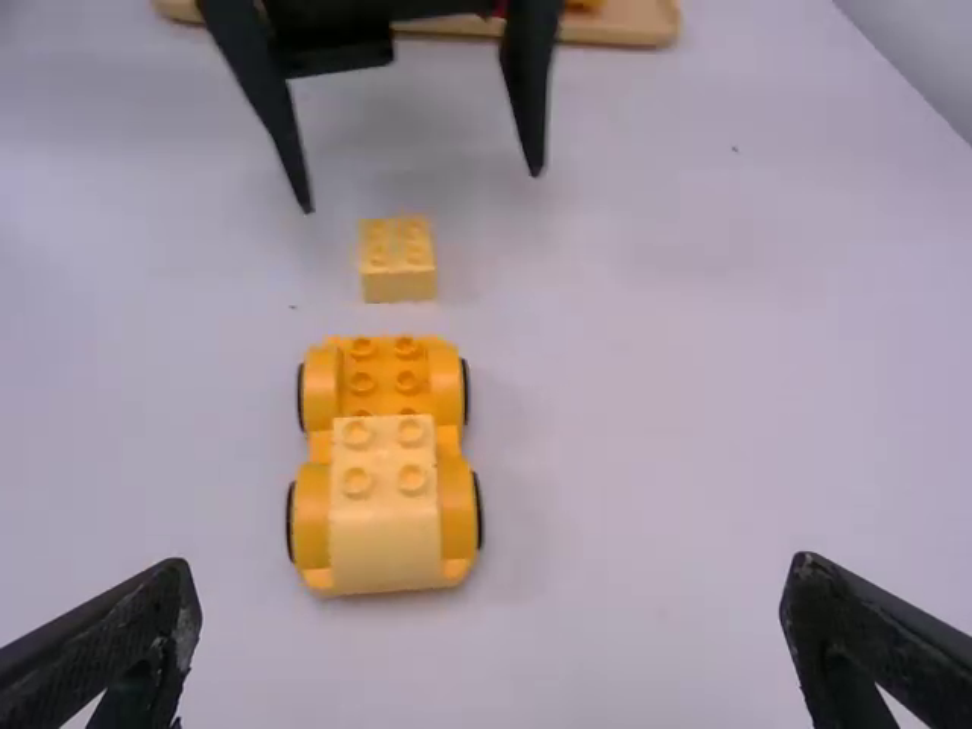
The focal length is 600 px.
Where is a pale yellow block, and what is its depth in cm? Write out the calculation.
Position in the image: (386, 527)
Opposite edges: (377, 417), (389, 589)
Apparent size = √((389 - 377)² + (589 - 417)²) = 172 px
Physical size ≈ 5.2 cm
Depth = focal length · physical size / apparent size = 600 · 5.2 / 172 = 18.1 cm
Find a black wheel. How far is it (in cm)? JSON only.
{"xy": [289, 542], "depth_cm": 18.4}
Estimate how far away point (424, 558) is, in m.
0.174
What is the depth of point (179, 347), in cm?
24.4
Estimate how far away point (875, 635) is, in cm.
7.2
